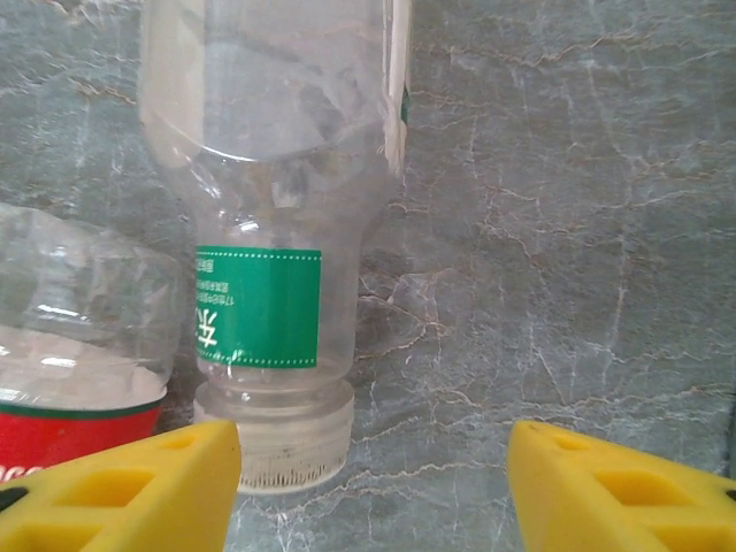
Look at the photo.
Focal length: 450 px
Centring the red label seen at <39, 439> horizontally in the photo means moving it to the right.
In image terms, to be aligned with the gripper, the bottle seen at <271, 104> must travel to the right.
